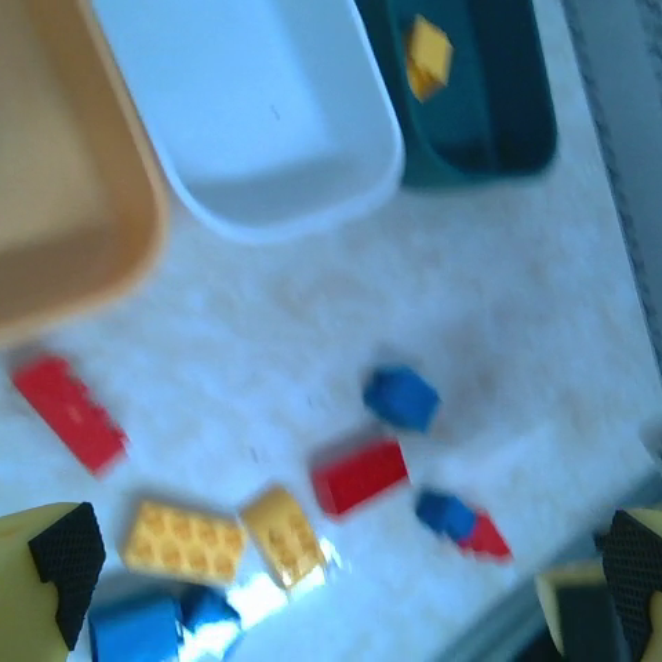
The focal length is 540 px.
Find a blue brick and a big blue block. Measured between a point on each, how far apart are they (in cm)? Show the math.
Blue brick: at (444, 513), depth ~ 39.3 cm
Big blue block: at (399, 396), depth ~ 37.9 cm
Gap in the image plane ~ 9.3 cm
Depth gap = 39.3 - 37.9 = 1.4 cm
Straight-line distance = sqrt(gap in the image plane**2 + depth gap**2) = sqrt(9.3**2 + 1.4**2) = 9.4 cm
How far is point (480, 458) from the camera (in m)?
0.456
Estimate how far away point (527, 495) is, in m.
0.482
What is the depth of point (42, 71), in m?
0.299
